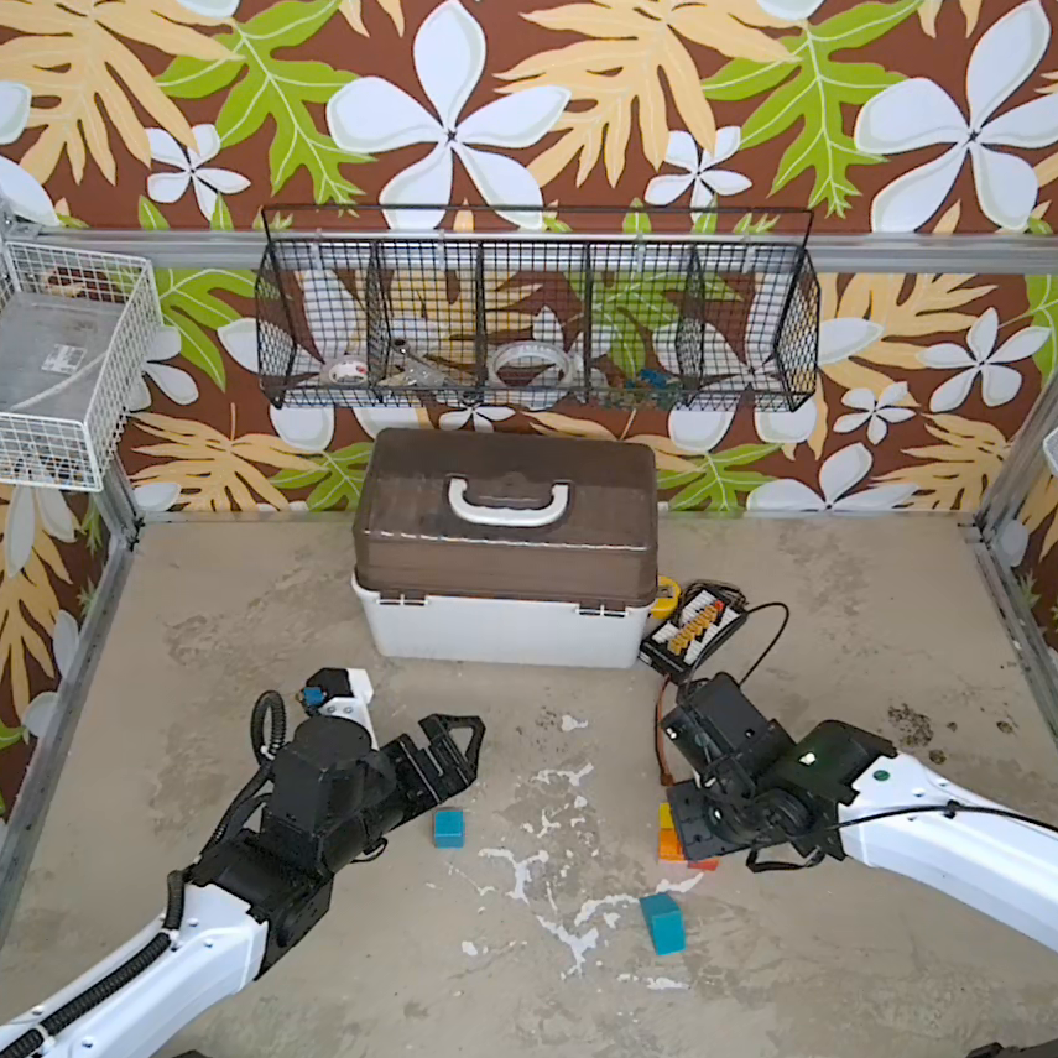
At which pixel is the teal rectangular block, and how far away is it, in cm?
(665, 921), 88.3 cm
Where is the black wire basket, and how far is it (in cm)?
(378, 305), 98.0 cm
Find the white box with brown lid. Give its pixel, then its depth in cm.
(468, 546), 90.8 cm
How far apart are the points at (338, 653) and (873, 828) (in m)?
0.700
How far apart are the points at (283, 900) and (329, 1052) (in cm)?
29.2
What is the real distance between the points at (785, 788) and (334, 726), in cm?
32.1
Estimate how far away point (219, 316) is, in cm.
102.6
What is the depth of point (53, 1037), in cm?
46.4
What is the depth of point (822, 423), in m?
1.161
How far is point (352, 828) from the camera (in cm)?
69.1
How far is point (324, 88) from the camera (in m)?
0.838
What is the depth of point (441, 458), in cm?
117.0
